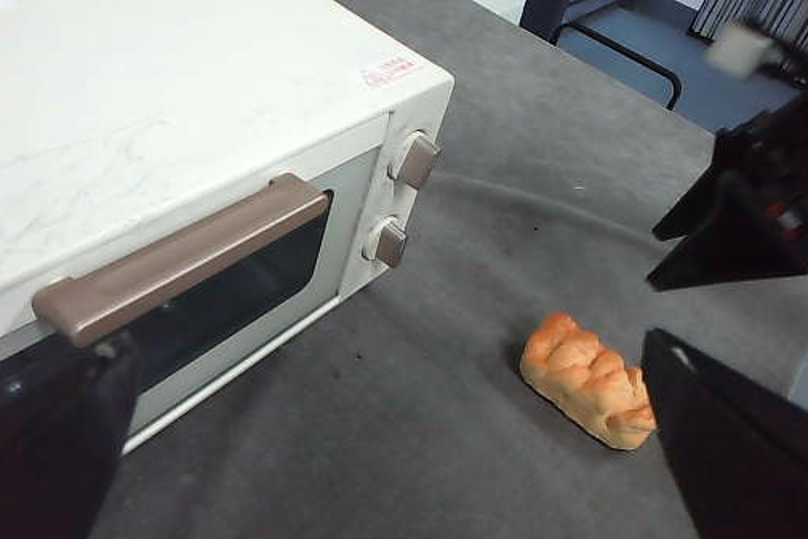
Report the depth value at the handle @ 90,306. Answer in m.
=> 0.274 m
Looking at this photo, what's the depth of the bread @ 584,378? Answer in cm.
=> 51.7 cm
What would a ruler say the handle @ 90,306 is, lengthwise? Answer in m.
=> 0.133 m
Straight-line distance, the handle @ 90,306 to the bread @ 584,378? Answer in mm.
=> 361 mm
